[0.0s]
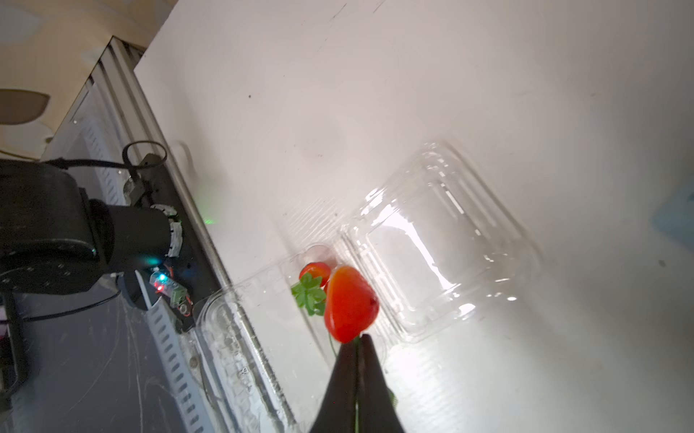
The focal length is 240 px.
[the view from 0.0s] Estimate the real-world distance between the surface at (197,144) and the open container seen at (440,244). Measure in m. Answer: 0.289
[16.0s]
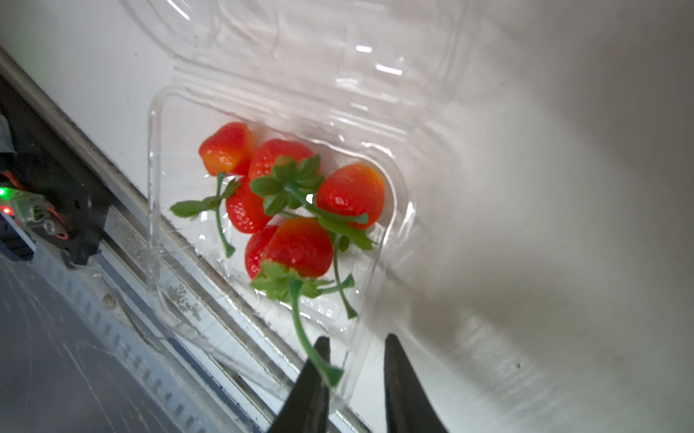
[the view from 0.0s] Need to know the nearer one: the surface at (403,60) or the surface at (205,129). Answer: surface at (403,60)
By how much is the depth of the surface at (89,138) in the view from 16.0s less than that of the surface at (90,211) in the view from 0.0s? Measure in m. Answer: 0.071
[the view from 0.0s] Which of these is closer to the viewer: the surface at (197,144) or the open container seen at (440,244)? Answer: open container seen at (440,244)
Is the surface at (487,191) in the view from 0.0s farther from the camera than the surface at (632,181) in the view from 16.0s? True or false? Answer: True
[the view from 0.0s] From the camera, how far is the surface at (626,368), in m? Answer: 0.143
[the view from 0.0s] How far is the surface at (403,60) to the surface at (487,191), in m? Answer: 0.122
